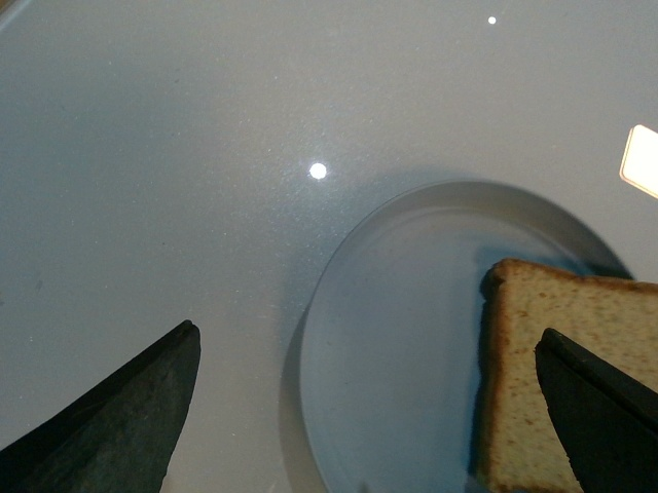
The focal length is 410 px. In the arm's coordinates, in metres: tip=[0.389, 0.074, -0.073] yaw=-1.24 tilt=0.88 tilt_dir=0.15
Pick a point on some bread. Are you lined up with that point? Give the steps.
Bread: at (524, 380)
Spot straight below the gripper: (298, 364)
Error right in the picture ~ 0.107 m
Error up in the picture ~ -0.006 m
Picture right, in the arm's axes = (cos(yaw), sin(yaw)) = (cos(-1.24), sin(-1.24)) = (0.325, -0.946)
Picture up, in the arm's axes = (-sin(yaw), cos(yaw)) = (0.946, 0.325)
Move = error right * picture right + error up * picture up = 0.107 * (0.325, -0.946) + (-0.006) * (0.946, 0.325) = (0.029, -0.103) m
New position = tip + move = (0.389, 0.074) + (0.029, -0.103) = (0.418, -0.029) m
Distance to move = sqrt(0.029**2 + (-0.103)**2) = 0.107 m
Lined up (within 0.02 m)? 0.107 >= 0.02, so no
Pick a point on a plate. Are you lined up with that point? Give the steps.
Plate: at (401, 330)
Spot straight below the gripper: (298, 364)
Error right in the picture ~ 0.054 m
Error up in the picture ~ 0.019 m
Picture right, in the arm's axes = (cos(yaw), sin(yaw)) = (cos(-1.24), sin(-1.24)) = (0.325, -0.946)
Picture up, in the arm's axes = (-sin(yaw), cos(yaw)) = (0.946, 0.325)
Move = error right * picture right + error up * picture up = 0.054 * (0.325, -0.946) + 0.019 * (0.946, 0.325) = (0.036, -0.045) m
New position = tip + move = (0.389, 0.074) + (0.036, -0.045) = (0.425, 0.029) m
Distance to move = sqrt(0.036**2 + (-0.045)**2) = 0.058 m
Lined up (within 0.02 m)? 0.058 >= 0.02, so no
